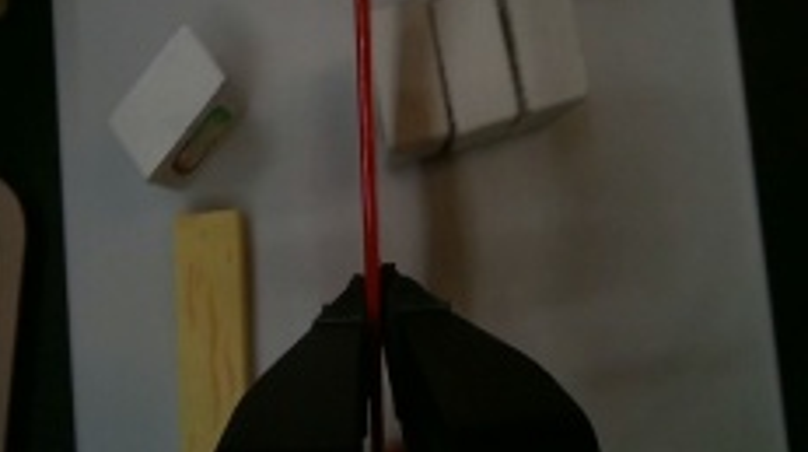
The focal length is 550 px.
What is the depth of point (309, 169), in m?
0.221
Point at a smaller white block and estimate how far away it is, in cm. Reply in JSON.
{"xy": [173, 113], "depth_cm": 18.9}
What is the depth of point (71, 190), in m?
0.221
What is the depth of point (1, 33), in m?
0.226
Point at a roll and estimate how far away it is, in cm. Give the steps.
Pixel: (473, 71)
Opposite edges: (441, 66), (507, 55)
Size in the image = √((507 − 441)² + (66 − 55)²) = 67 px
Actual size ≈ 2.2 cm
Depth = focal length × actual size / size in the image = 550 × 2.2 / 67 = 18.1 cm
